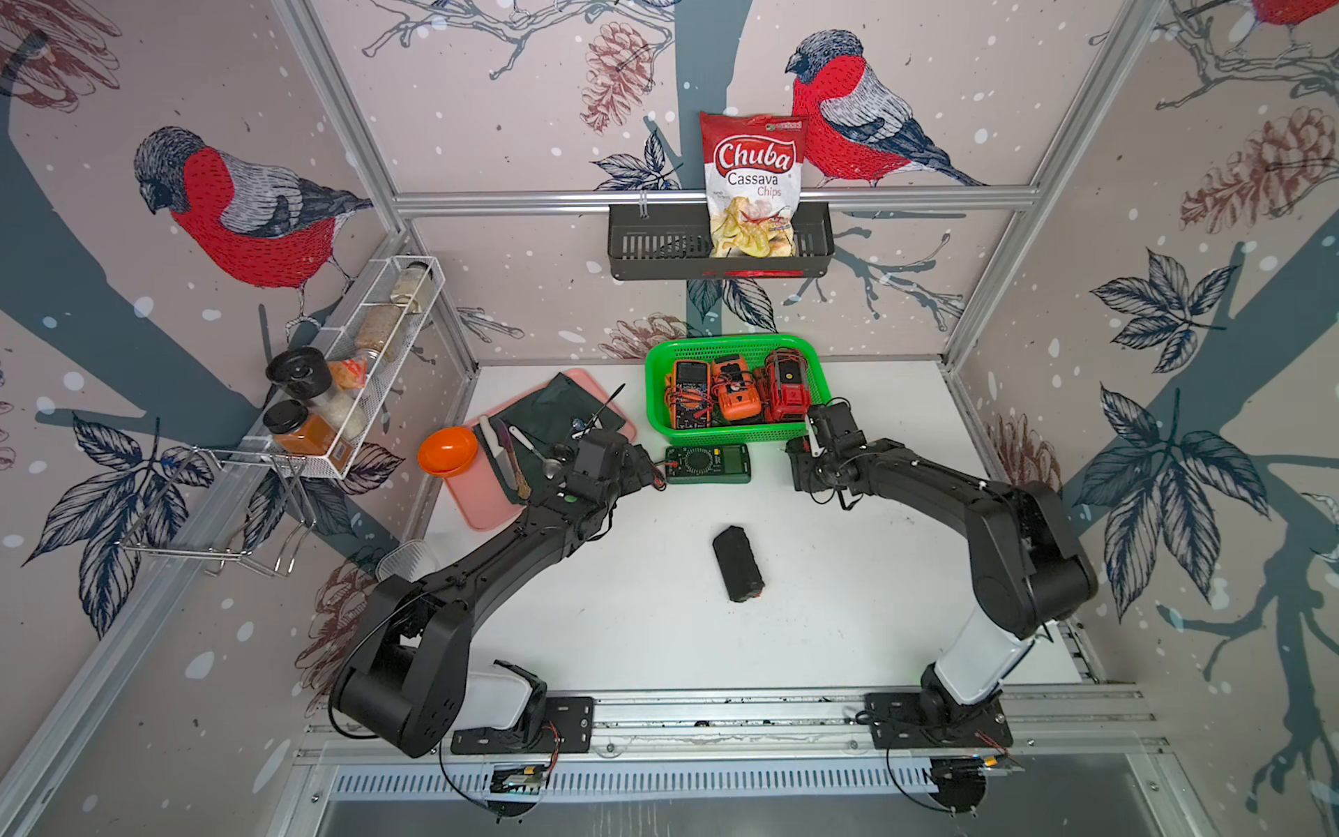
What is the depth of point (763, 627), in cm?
84.7
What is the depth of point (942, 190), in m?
0.941
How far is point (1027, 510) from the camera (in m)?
0.528
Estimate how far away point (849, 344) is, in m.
1.247
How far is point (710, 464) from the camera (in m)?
1.012
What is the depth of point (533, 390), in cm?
116.8
